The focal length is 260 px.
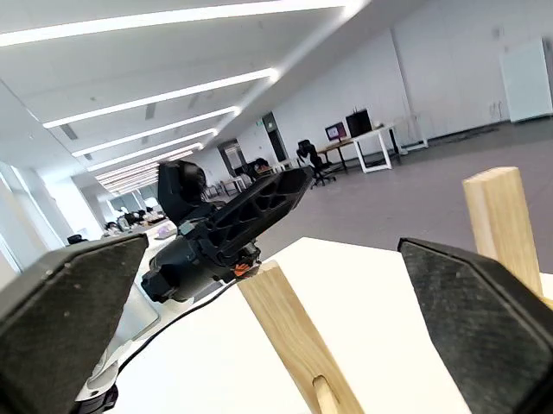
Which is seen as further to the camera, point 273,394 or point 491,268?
point 273,394

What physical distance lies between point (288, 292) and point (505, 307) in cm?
12.4

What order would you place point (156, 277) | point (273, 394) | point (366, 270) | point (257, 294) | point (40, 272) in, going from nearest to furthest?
1. point (40, 272)
2. point (257, 294)
3. point (156, 277)
4. point (273, 394)
5. point (366, 270)

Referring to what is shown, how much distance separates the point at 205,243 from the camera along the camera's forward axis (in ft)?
0.655

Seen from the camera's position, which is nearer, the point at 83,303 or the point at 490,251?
the point at 83,303

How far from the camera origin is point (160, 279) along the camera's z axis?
0.216 m

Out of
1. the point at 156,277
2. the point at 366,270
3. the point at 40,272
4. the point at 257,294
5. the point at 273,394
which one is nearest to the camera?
the point at 40,272

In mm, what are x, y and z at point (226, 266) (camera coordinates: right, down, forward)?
(-38, 35, 204)

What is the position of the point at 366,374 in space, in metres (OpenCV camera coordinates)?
(0.107, 0.179, 0.308)

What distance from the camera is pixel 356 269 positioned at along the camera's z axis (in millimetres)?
529

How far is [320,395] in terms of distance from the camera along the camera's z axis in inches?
7.24

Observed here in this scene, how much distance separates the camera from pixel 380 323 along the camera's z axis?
374 millimetres

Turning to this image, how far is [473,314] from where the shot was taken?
0.212ft

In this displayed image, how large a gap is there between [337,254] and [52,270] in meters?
0.594

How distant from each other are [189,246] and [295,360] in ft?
0.380

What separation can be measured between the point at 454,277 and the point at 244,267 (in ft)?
0.500

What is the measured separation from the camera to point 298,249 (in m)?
0.748

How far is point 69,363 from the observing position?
6.4cm

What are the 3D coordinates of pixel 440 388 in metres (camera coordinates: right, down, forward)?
(0.167, 0.168, 0.265)

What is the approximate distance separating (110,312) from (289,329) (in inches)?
4.84

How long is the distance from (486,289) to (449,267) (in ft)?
0.037

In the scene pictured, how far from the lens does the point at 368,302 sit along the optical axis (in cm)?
42.4
